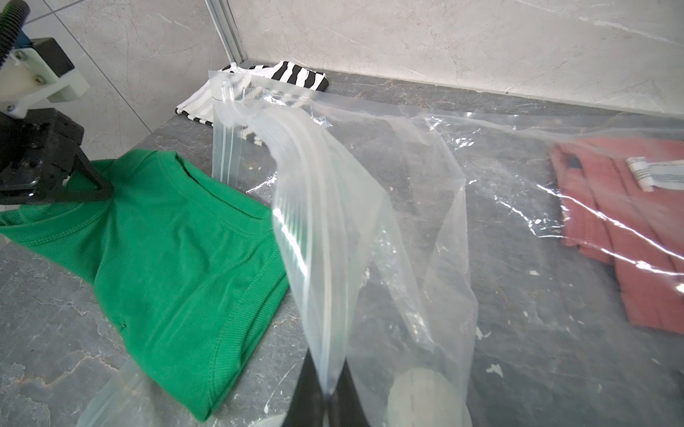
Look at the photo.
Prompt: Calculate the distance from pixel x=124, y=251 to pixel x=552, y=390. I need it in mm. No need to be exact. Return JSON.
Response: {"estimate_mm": 407}

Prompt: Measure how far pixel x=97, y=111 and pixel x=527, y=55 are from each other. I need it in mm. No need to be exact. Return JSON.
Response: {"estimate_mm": 716}

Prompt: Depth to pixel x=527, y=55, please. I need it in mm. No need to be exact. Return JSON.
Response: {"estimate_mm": 338}

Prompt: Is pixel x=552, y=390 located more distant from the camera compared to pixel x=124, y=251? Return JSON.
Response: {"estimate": false}

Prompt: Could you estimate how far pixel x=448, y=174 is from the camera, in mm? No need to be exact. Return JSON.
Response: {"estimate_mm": 290}

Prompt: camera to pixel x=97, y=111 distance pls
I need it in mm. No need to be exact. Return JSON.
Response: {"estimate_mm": 439}

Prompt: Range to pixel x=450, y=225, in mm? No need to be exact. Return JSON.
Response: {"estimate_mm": 252}

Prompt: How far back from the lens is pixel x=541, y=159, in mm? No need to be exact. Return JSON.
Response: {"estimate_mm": 283}

